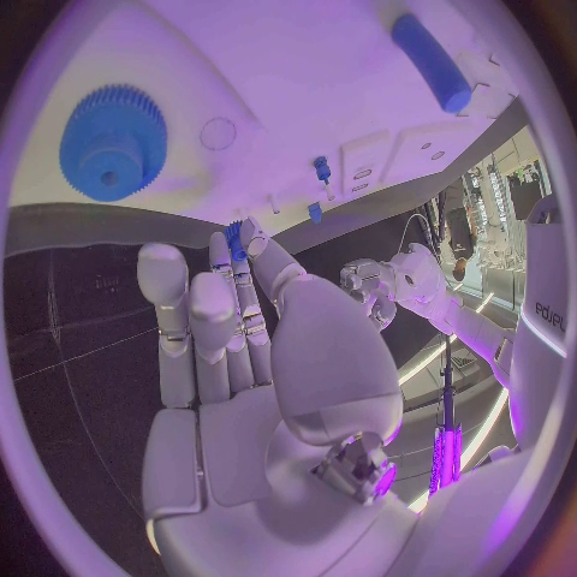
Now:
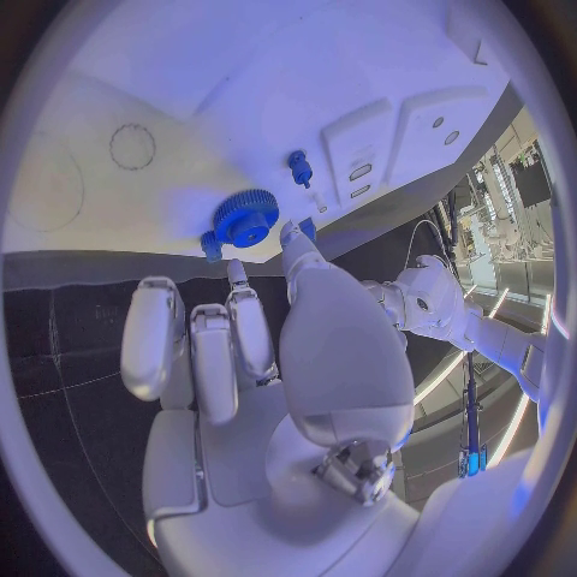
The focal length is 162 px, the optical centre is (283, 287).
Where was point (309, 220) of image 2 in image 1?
[317, 204]
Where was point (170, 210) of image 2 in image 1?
[221, 185]
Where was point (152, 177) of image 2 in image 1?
[221, 158]
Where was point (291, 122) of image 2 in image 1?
[323, 139]
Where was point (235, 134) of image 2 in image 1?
[286, 142]
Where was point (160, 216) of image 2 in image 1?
[212, 188]
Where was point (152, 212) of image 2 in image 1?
[208, 184]
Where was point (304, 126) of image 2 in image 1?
[330, 143]
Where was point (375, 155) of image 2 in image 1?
[375, 164]
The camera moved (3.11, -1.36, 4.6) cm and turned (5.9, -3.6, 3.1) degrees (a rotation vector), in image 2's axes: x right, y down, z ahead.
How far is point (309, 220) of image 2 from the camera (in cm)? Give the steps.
Same point in image 1: (317, 204)
Lens distortion: too large to triangulate
Estimated depth ≈ 20.6 cm
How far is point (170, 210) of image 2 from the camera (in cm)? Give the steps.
Same point in image 1: (221, 185)
Lens distortion: too large to triangulate
Estimated depth ≈ 9.7 cm
